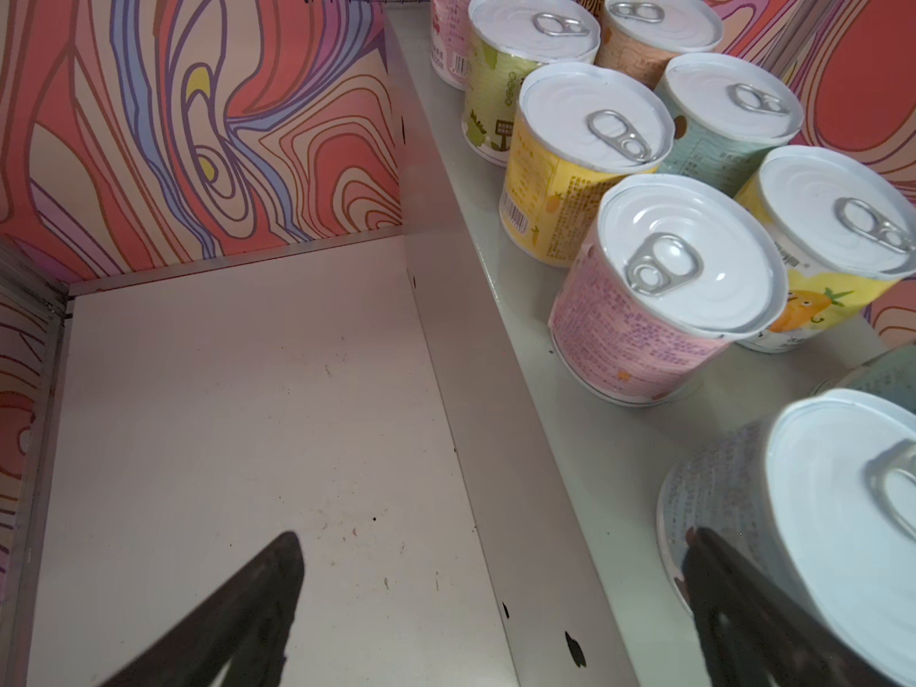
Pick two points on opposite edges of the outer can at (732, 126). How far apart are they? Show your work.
Real size ≈ 6.1 cm
Opposite edges: (663, 102), (784, 144)
Size in the image = sqrt((784 - 663)^2 + (144 - 102)^2) = 128 px
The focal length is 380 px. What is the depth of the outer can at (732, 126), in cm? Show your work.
Depth = focal length * real size / size in the image = 380 * 6.1 / 128 = 18.1 cm
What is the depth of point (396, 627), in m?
0.411
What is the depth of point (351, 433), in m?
0.500
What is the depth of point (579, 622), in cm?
17.8
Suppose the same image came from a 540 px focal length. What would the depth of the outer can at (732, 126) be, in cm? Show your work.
Depth = focal length * real size / size in the image = 540 * 6.1 / 128 = 25.7 cm
